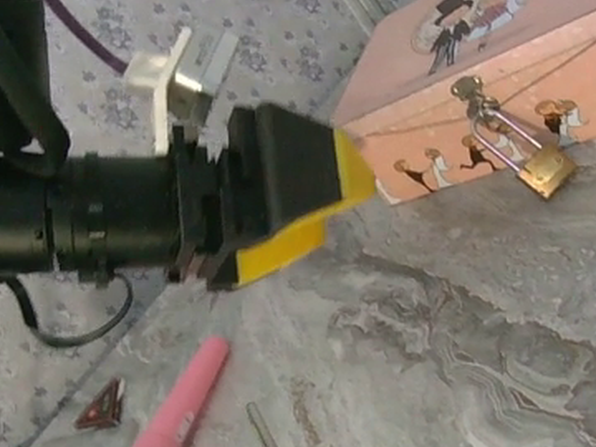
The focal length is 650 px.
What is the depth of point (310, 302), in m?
0.512
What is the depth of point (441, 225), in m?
0.471
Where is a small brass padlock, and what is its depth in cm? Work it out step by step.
Pixel: (548, 168)
Opposite edges: (453, 84), (561, 184)
Span in the image = sqrt((561 - 453)^2 + (184 - 84)^2) = 147 px
True span: about 9.5 cm
Distance = focal length * true span / span in the image = 650 * 9.5 / 147 = 42.0 cm
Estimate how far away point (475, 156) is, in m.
0.465
